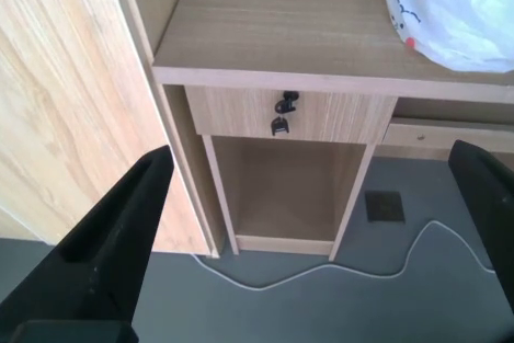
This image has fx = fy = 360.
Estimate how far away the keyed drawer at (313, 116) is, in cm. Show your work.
True span ≈ 27.2 cm
Endpoints: (191, 110), (388, 120)
Apparent span = √((388 - 191)² + (120 - 110)²) = 197 px
Depth = focal length · true span / apparent span = 360 · 27.2 / 197 = 49.7 cm
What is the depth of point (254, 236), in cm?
91.6
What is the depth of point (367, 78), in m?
0.423
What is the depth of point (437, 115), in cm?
50.4
